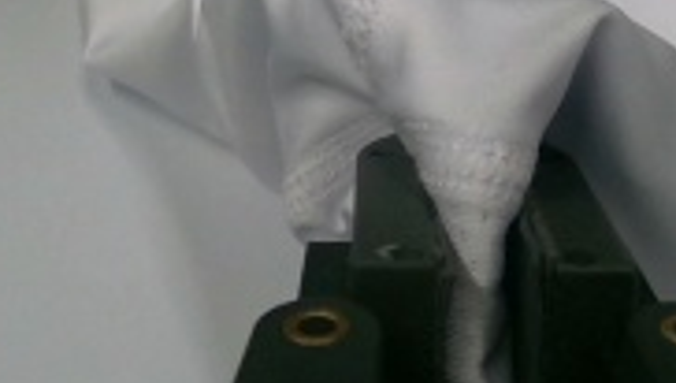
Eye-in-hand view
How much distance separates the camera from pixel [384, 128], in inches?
4.2

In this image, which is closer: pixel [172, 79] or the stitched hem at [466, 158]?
stitched hem at [466, 158]

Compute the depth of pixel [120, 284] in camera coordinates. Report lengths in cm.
18.0

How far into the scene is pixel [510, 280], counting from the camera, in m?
0.086

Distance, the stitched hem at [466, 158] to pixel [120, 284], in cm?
11.2

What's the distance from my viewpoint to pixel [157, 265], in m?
0.181

